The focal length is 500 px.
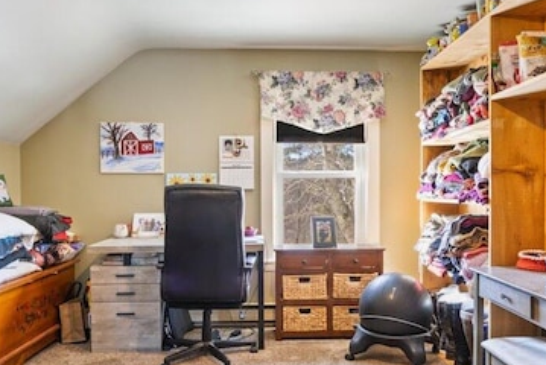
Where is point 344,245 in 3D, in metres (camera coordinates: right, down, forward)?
(0.57, 0.50, 3.98)

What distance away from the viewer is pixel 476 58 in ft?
11.6

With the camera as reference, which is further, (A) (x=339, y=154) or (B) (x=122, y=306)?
(A) (x=339, y=154)

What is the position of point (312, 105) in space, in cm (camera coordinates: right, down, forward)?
(34, -64, 424)

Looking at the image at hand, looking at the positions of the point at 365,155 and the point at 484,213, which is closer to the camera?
the point at 484,213

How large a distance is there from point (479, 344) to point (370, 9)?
2.18 m

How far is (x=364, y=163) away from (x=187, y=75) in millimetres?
1674

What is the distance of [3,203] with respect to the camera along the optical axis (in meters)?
3.84

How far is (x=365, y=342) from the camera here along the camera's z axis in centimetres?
324

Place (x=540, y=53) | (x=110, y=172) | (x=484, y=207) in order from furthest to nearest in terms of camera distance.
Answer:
(x=110, y=172), (x=484, y=207), (x=540, y=53)

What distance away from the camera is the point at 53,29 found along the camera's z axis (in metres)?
3.15

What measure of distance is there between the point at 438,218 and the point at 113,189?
8.57ft

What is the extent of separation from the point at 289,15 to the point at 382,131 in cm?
136

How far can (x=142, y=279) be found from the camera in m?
3.53

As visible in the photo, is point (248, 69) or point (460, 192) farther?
point (248, 69)

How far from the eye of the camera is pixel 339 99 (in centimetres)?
425

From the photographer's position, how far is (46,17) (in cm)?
298

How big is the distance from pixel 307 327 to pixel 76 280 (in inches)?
77.0

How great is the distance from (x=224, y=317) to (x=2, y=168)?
7.00 feet

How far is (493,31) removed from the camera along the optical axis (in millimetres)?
2688

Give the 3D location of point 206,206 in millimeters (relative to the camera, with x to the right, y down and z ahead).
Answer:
(-408, 147, 3110)

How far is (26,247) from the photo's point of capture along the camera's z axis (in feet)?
11.2

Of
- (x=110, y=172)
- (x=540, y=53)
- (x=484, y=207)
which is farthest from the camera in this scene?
(x=110, y=172)
